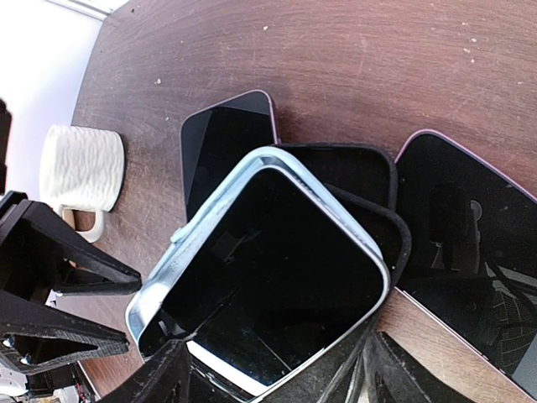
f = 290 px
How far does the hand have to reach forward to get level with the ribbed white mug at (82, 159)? about 180 millimeters
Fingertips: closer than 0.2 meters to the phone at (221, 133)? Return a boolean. true
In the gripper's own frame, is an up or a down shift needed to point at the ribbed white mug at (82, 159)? up
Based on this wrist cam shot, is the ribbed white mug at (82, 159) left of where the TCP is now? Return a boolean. true
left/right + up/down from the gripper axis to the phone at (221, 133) left: 35 millimeters / up: 55 millimeters
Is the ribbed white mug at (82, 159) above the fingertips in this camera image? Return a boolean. true
